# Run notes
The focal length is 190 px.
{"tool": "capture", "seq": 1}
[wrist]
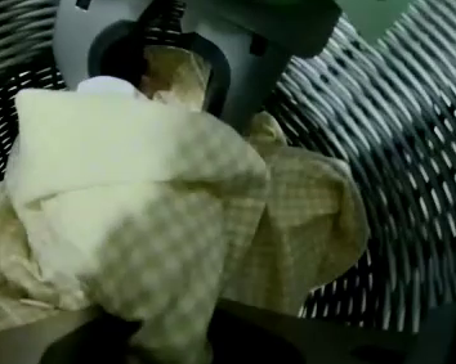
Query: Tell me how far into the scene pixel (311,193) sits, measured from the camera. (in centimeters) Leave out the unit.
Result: 13
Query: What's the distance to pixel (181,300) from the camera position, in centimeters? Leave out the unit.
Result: 6
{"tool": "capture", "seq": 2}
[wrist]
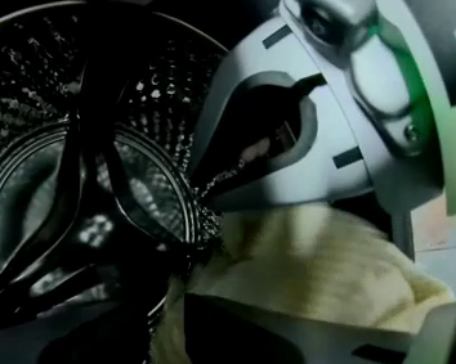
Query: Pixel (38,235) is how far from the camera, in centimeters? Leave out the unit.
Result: 26
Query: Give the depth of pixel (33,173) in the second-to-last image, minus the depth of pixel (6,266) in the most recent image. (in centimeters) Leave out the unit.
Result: -14
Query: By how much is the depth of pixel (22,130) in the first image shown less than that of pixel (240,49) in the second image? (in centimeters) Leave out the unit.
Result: 5
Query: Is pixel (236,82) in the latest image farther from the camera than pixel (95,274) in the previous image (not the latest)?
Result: yep
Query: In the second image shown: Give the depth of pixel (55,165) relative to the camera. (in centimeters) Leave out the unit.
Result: 30
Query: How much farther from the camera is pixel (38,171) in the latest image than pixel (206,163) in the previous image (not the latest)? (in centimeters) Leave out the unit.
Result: 20
